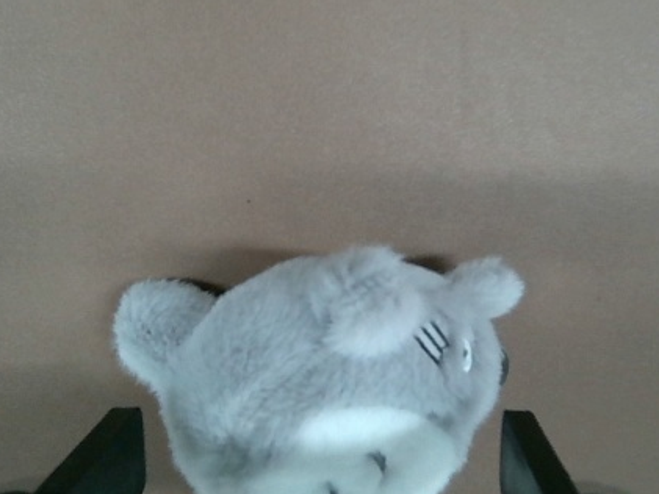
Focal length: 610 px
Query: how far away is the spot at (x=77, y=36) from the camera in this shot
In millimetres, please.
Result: 180 millimeters
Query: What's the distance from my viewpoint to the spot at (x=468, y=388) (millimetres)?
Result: 149 millimeters
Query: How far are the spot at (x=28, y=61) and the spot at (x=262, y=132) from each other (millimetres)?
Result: 70 millimeters
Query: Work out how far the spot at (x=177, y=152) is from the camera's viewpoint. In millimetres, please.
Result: 190 millimeters
